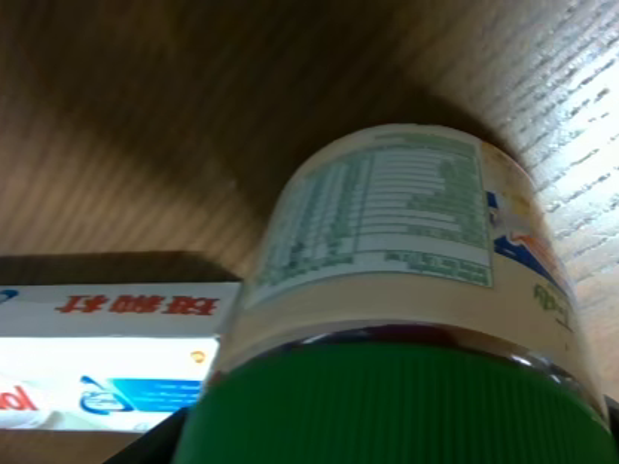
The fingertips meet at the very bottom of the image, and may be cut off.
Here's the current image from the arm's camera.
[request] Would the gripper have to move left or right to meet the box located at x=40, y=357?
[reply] left
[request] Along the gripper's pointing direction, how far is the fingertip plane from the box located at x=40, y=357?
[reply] 0.04 meters
